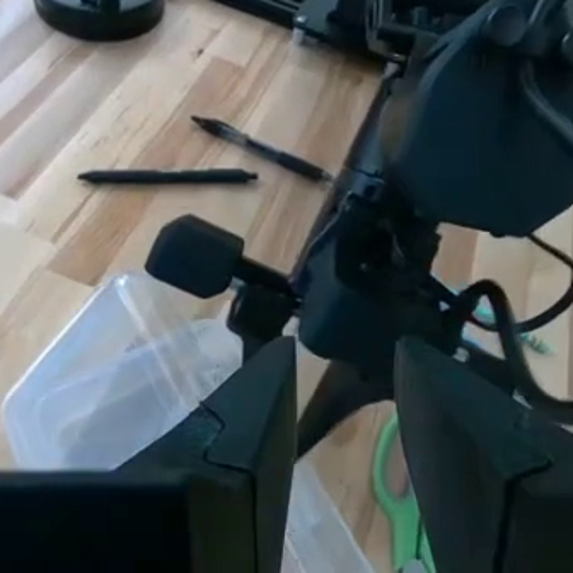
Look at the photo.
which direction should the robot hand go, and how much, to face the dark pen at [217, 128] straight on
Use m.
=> 0.09 m left; 0.01 m up
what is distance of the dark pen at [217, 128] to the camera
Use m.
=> 0.50 m
